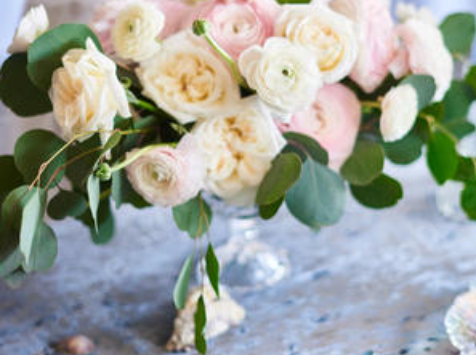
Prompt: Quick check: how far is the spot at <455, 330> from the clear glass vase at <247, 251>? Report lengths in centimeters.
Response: Close to 19.3 centimetres.

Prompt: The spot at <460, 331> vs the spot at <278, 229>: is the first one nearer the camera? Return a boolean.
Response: True

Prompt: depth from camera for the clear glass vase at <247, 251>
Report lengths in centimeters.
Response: 89.9 centimetres or so.

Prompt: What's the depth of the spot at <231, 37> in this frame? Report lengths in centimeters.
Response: The depth is 74.1 centimetres.

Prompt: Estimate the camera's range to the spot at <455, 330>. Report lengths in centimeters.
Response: I'd estimate 78.9 centimetres.

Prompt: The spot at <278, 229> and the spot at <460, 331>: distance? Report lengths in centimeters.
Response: It comes to 25.9 centimetres.

